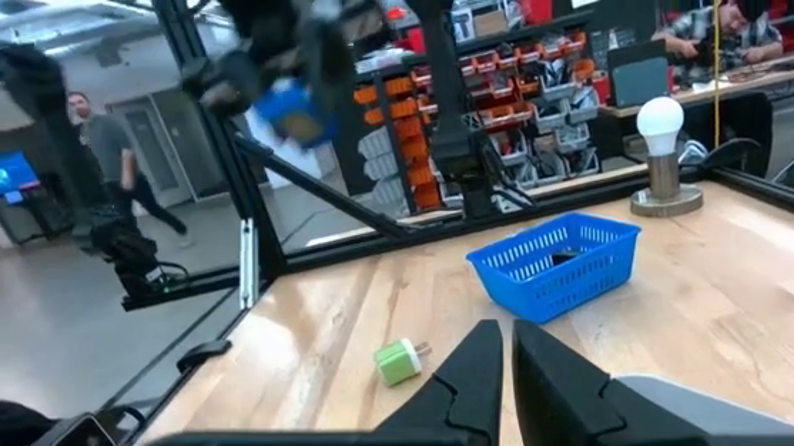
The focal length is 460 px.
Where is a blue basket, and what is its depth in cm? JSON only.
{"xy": [539, 289], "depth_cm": 42.8}
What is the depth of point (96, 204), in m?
0.696
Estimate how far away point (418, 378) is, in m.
0.412
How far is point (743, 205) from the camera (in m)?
0.595
